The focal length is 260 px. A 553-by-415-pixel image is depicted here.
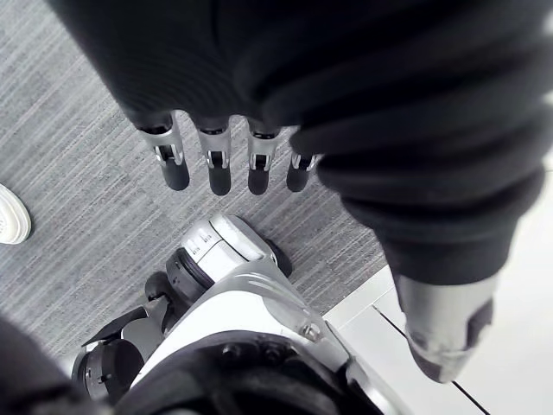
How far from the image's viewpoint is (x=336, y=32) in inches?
1.94

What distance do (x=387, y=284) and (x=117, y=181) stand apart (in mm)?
627

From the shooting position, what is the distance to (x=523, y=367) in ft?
0.870

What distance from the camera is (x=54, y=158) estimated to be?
1.846 ft

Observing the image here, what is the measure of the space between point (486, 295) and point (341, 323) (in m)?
0.527

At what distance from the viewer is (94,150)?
56.3 centimetres

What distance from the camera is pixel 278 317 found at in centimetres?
13.6

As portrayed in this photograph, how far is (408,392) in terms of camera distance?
0.332 meters

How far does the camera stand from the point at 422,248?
0.071 m

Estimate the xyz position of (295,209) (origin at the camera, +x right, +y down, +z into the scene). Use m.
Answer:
(0.027, -0.013, 0.604)

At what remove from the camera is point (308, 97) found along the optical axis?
61 millimetres

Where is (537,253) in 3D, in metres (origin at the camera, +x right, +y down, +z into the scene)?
(0.355, 0.054, 0.366)

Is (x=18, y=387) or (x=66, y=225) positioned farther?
(x=66, y=225)

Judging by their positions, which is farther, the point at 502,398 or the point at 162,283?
the point at 162,283

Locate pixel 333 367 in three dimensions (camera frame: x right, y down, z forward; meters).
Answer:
(0.023, 0.070, 0.120)

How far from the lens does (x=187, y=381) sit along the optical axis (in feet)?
0.320

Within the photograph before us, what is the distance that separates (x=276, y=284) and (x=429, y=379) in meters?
0.274

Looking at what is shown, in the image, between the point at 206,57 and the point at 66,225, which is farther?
the point at 66,225

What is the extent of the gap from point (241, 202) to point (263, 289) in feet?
1.437

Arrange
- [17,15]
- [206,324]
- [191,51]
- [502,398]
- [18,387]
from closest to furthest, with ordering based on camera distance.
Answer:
[191,51], [18,387], [206,324], [502,398], [17,15]

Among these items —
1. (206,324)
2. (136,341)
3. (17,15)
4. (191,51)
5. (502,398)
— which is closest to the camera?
(191,51)

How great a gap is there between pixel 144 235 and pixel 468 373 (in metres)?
0.617

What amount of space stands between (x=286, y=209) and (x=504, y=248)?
53.4 cm
